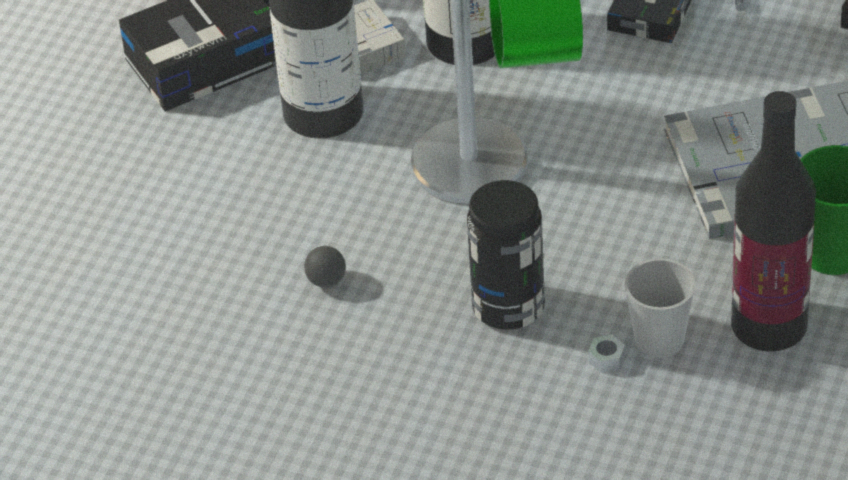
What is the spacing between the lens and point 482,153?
119.16 inches

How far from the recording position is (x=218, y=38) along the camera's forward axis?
310.7cm

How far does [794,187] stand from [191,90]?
2.454 feet

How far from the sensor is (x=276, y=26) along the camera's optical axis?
298.8 cm

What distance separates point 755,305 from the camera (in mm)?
2787

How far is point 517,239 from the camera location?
277.3cm

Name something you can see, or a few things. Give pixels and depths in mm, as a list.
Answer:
- jar (506, 254): 2782 mm
- cup (659, 305): 2846 mm

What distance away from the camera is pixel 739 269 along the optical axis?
2773mm

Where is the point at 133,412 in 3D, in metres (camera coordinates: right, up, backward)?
(-0.286, -0.170, -2.817)

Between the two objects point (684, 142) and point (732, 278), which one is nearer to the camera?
point (732, 278)

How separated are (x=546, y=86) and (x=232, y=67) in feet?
1.126

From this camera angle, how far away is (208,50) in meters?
3.094

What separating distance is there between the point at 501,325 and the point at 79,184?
50.4 cm

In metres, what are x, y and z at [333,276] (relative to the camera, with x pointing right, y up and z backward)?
(-0.091, -0.037, -2.895)

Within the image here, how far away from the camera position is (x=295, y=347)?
2.866 metres

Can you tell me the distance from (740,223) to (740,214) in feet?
0.038

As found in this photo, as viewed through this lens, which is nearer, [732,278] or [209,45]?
[732,278]
